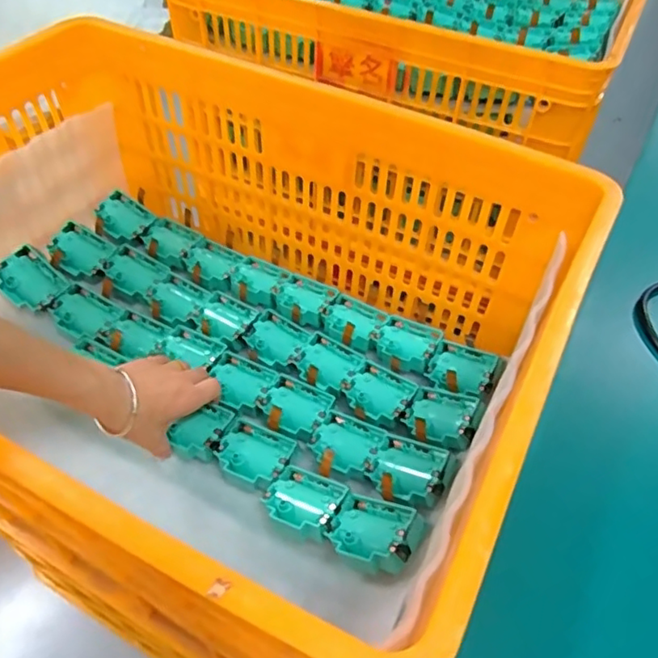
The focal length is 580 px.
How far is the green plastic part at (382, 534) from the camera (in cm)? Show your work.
Edge pixels: (341, 504), (413, 552)
Actual size ≈ 8.3 cm
Size in pixels = sqrt((413 - 341)^2 + (552 - 504)^2) = 87 px
Depth = focal length * actual size / size in pixels = 580 * 8.3 / 87 = 55.3 cm
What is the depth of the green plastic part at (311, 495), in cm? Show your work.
Edge pixels: (270, 484), (335, 513)
Actual size ≈ 7.2 cm
Size in pixels = sqrt((335 - 270)^2 + (513 - 484)^2) = 71 px
Depth = focal length * actual size / size in pixels = 580 * 7.2 / 71 = 58.8 cm
